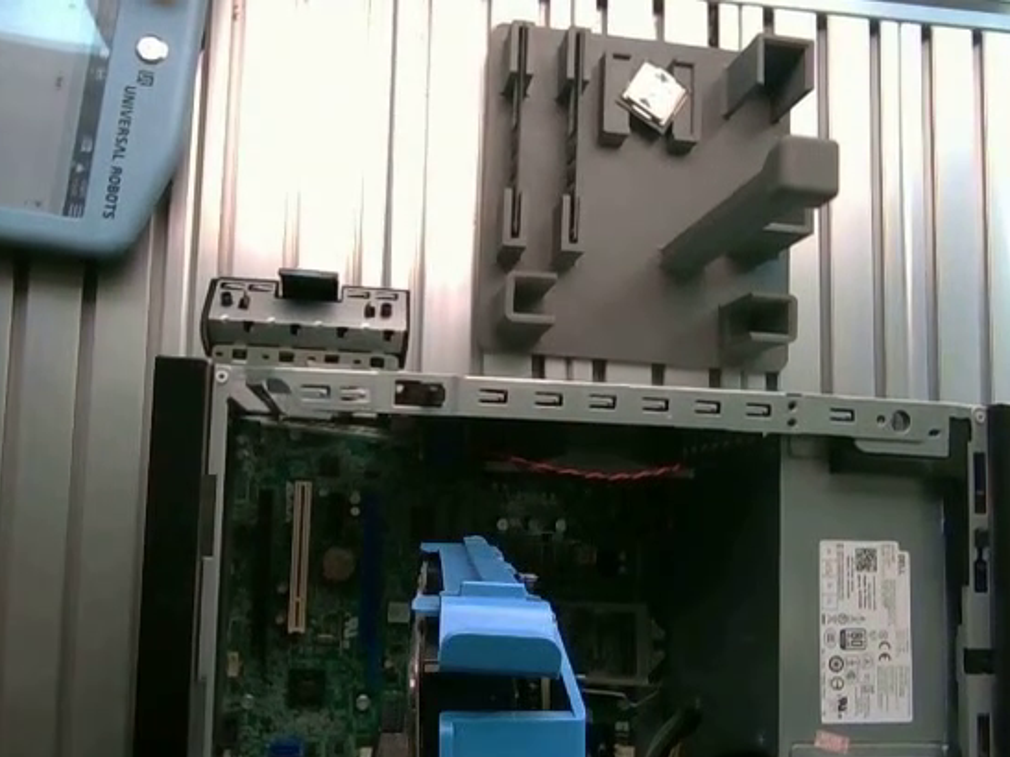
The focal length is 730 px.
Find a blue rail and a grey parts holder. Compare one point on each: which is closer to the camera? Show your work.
Blue rail: at (505, 730), depth ≈ 10.9 cm
Grey parts holder: at (658, 183), depth ≈ 47.7 cm
Compare the depths: 10.9 < 47.7
Closer to the camera: blue rail
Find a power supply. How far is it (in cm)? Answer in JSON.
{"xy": [852, 639], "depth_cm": 31.1}
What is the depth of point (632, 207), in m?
0.47
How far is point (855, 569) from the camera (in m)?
0.31
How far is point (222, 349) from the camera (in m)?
0.32
